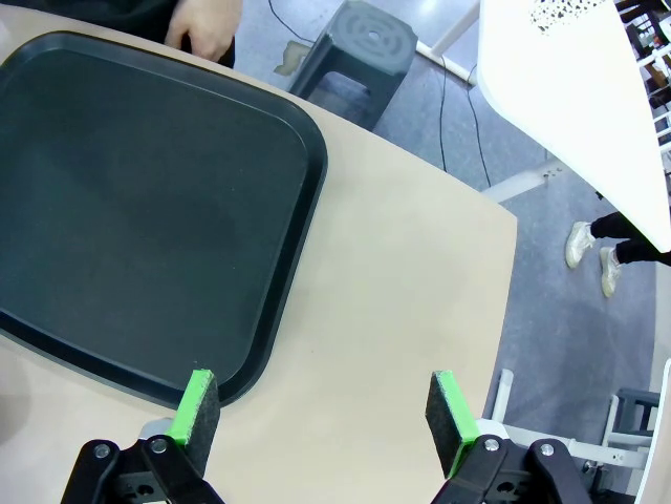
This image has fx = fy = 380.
**Question:** Say the depth of pixel 361,83. (in inches)
**Answer:** 39.4

**Question:** Camera-to-pixel 334,236 range, in inches?
**Answer:** 12.7

**Question:** how far away is pixel 242,66 from the camera in this shot
(in inches)
**Answer:** 47.8

**Question:** At what distance from the camera does pixel 369,299 appear, in inches?
**Answer:** 12.7

**Question:** Work out how far pixel 633,351 is from pixel 242,66. (in inches)
**Answer:** 98.6

**Question:** Say the depth of pixel 354,59. (in inches)
**Answer:** 36.3

**Question:** Which is nearer in depth, pixel 633,351 or pixel 129,417?
**Answer:** pixel 129,417

